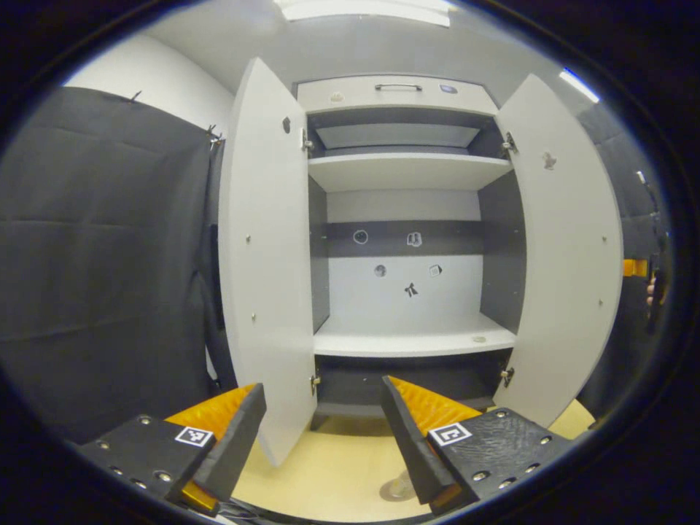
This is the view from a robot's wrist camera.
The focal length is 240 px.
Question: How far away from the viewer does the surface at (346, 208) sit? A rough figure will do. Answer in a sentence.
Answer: The camera is 727 millimeters from the surface at (346, 208).

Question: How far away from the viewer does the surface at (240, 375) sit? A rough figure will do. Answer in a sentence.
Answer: The camera is 206 millimeters from the surface at (240, 375).

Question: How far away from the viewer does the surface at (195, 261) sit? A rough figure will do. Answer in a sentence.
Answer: The camera is 922 millimeters from the surface at (195, 261).

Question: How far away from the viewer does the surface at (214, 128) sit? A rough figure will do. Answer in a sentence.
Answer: The camera is 1045 millimeters from the surface at (214, 128).

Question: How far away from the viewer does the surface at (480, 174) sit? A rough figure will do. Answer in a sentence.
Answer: The camera is 505 millimeters from the surface at (480, 174).

